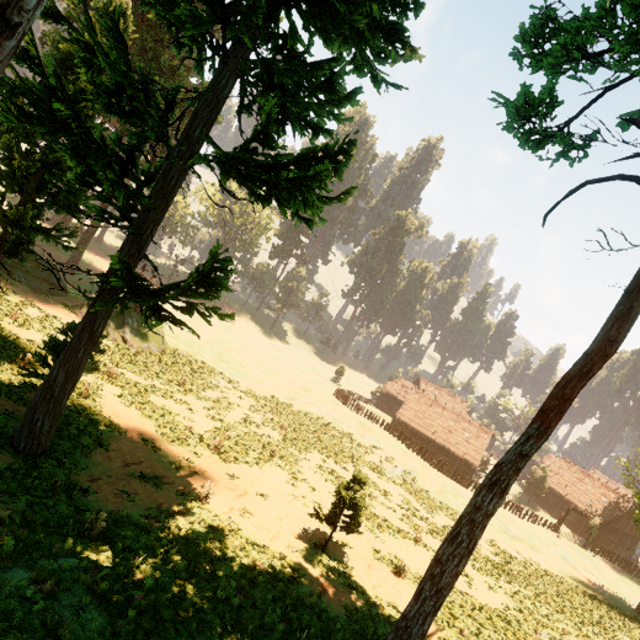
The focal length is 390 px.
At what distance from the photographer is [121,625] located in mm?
7627

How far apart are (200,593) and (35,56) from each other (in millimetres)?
13654

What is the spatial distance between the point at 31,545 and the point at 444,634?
1349cm

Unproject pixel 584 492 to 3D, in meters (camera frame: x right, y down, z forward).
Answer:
(38.24, 25.12, 54.65)

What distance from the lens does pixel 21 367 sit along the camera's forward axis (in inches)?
721

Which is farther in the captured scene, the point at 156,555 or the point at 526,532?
the point at 526,532

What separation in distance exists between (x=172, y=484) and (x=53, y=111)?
13028mm

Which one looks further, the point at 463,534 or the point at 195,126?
the point at 195,126

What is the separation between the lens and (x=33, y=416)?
12249mm

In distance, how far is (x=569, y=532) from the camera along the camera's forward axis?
47.4 metres

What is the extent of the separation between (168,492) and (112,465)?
231 cm

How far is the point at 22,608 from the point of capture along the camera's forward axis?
21.0ft

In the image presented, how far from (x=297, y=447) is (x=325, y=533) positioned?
35.7 ft

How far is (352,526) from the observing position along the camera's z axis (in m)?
15.1

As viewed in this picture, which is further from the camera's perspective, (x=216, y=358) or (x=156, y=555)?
(x=216, y=358)

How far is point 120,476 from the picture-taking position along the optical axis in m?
14.3

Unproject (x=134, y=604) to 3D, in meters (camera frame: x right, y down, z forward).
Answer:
(-4.04, 6.25, 8.35)

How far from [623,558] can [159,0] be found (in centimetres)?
6187

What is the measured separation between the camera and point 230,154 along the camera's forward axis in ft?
35.6

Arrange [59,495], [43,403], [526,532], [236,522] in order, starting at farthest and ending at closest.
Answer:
[526,532] > [236,522] > [43,403] > [59,495]

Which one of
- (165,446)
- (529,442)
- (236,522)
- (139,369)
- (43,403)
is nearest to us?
(529,442)

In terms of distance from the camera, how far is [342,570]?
14.6m

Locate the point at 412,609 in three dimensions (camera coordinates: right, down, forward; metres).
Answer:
(2.48, 7.71, 9.96)
